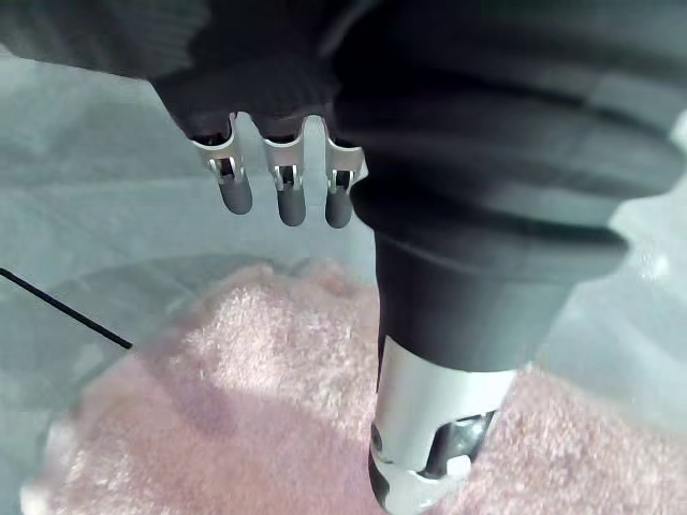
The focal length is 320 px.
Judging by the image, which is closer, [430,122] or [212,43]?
[430,122]

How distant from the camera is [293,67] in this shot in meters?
0.069

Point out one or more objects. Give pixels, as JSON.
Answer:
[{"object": "pink towel", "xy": [267, 408]}]

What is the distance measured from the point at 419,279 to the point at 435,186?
1.6 centimetres

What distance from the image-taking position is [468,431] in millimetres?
64

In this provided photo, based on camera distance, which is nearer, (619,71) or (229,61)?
(619,71)

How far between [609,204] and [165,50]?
101mm

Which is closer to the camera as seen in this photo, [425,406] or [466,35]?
[466,35]

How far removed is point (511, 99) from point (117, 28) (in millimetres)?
97

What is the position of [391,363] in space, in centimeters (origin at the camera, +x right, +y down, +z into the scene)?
(0.8, 2.0, 6.9)

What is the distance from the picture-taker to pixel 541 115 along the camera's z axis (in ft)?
0.130

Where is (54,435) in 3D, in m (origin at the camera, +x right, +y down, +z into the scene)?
(-0.120, 0.067, 0.129)

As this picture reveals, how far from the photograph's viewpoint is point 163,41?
0.077m

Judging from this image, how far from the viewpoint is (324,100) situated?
2.91 inches

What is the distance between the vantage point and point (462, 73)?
42 mm

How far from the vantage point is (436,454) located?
0.069 m

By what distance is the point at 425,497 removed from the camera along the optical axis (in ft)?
0.264
